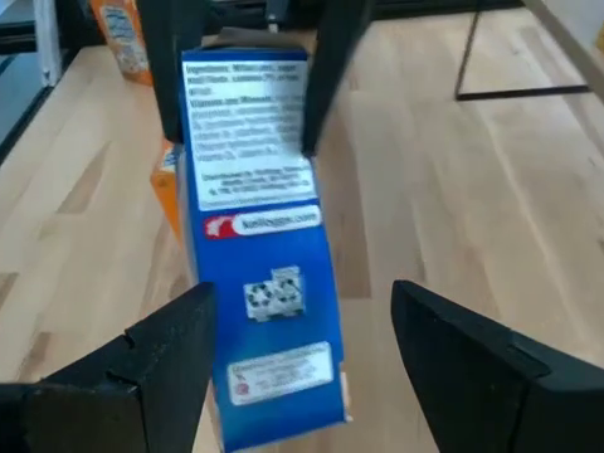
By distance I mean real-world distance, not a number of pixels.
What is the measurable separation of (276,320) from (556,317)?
26.3cm

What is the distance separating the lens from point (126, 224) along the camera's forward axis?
37.9 centimetres

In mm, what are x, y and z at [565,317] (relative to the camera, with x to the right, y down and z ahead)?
(185, 64, 300)

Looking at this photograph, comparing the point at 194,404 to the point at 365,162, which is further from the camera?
the point at 365,162

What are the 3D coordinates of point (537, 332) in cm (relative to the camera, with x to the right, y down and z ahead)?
(16.3, 7.4, 29.4)

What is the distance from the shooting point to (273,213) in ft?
0.38

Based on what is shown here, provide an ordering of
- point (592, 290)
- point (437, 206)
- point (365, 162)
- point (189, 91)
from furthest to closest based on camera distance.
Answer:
point (365, 162)
point (437, 206)
point (592, 290)
point (189, 91)

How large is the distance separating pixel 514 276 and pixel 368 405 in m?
0.15

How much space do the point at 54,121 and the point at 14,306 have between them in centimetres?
27.3

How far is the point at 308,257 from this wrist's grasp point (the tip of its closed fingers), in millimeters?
14

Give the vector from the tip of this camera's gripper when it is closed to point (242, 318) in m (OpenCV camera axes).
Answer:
(-0.019, 0.008, 0.006)

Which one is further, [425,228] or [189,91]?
[425,228]

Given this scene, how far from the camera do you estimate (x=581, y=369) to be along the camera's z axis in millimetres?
63

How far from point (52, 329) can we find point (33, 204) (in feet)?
0.53

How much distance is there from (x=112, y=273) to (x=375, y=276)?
22.3cm

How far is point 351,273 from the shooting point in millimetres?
332

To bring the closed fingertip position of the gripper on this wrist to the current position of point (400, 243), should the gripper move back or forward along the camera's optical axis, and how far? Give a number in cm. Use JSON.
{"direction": "forward", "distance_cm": 23.9}

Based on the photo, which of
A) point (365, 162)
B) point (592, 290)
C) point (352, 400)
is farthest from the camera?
point (365, 162)

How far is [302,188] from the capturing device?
119mm

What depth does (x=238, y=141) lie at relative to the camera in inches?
4.49

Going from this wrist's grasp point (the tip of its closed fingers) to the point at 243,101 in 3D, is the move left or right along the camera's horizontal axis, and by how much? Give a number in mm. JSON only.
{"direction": "left", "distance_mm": 19}

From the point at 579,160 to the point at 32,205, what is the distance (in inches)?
21.25

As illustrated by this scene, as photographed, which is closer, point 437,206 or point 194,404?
point 194,404

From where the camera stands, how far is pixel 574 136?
418 millimetres

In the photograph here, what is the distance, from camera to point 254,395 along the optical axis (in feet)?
0.39

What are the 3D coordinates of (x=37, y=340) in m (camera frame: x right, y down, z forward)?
(-0.211, 0.090, 0.307)

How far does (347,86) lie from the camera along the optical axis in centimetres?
50.1
